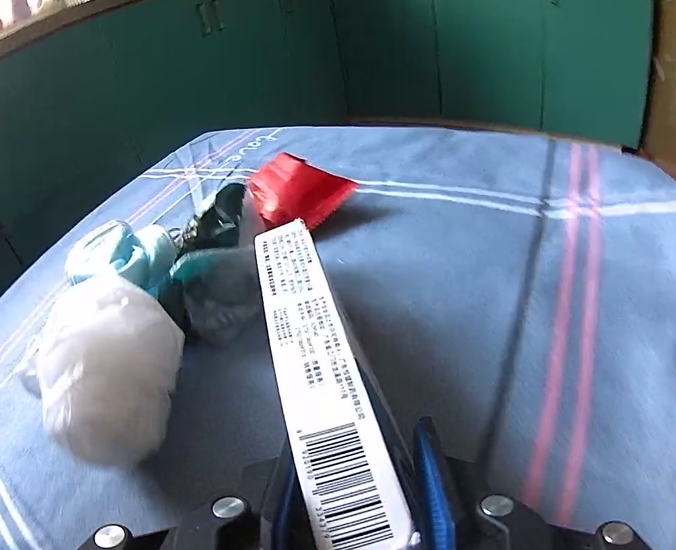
(1) The spot at [650, 261] vs the spot at [199, 72], which is nearer the lens?
Solution: The spot at [650, 261]
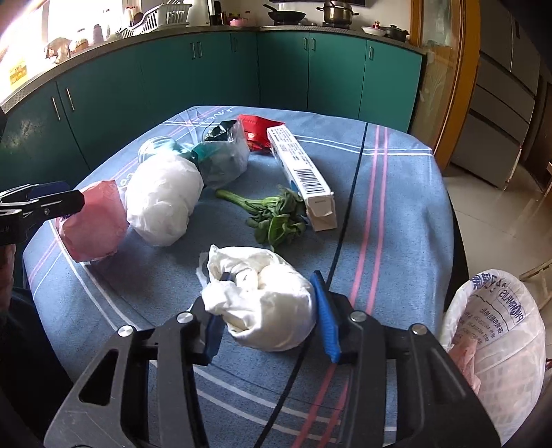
(2) The spot at [415, 285] vs the spot at [329, 364], which is nearer the lens?
Solution: The spot at [329, 364]
